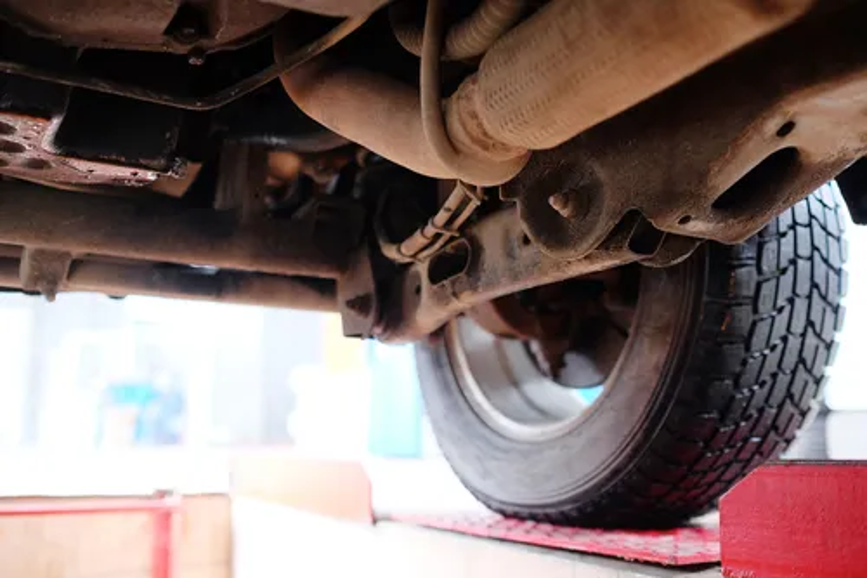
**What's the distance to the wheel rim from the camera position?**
2.21 m

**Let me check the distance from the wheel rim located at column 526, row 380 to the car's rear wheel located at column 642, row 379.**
0.52 m

